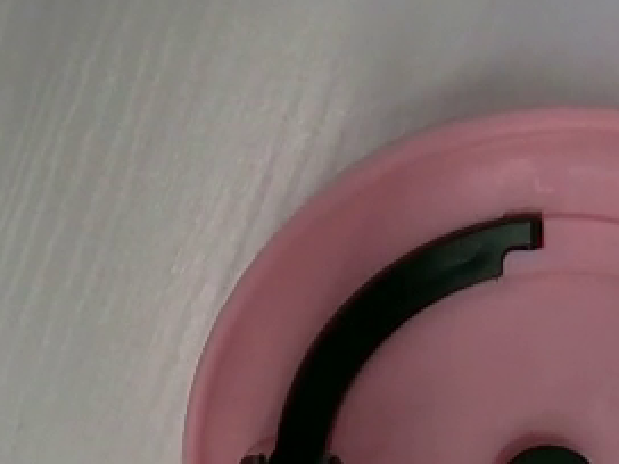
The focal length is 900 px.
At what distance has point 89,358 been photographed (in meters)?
0.166

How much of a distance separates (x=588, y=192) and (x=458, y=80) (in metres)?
0.029

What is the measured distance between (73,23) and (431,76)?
0.202 feet

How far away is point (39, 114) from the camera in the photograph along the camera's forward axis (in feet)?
0.529

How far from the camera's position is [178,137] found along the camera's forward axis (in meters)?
0.159

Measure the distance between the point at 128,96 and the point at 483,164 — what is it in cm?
6.2

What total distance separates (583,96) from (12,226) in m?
0.103

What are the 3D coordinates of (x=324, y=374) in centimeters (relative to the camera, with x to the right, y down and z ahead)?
(0.2, 2.4, 14.8)

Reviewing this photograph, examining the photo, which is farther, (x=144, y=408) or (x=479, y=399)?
(x=144, y=408)

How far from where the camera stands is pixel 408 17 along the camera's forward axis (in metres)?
0.151

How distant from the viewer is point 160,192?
160 mm

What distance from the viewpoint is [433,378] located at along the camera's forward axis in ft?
0.481

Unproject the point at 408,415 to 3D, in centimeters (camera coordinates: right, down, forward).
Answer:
(1.7, 3.1, 14.8)

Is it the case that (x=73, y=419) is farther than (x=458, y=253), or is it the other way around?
(x=73, y=419)

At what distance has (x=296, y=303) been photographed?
0.489 feet

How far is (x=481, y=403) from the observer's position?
0.479 feet

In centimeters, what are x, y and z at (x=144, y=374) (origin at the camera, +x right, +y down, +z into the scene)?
(-3.1, 2.7, 16.5)

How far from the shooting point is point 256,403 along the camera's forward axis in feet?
0.494

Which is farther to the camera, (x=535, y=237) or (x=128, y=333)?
(x=128, y=333)

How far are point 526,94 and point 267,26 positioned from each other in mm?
44
